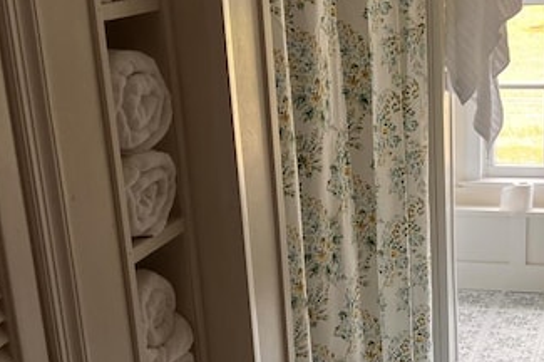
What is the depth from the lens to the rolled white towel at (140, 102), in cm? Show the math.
Edges: (136, 51), (147, 151)
True size across the line of sight ≈ 14.8 cm
Size in pixels = √((147 − 136)² + (151 − 51)²) = 101 px
Focal length ≈ 1010 px
Distance from the camera = focal length × true size / size in pixels = 1010 × 14.8 / 101 = 148.0 cm
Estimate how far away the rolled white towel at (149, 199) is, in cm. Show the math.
Edges: (145, 151), (155, 235)
True size across the line of sight ≈ 12.8 cm
Size in pixels = √((155 − 145)² + (235 − 151)²) = 85 px
Distance from the camera = focal length × true size / size in pixels = 1010 × 12.8 / 85 = 152.1 cm
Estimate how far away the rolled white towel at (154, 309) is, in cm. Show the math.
Edges: (148, 270), (155, 348)
True size across the line of sight ≈ 12.4 cm
Size in pixels = √((155 − 148)² + (348 − 270)²) = 78 px
Distance from the camera = focal length × true size / size in pixels = 1010 × 12.4 / 78 = 160.6 cm
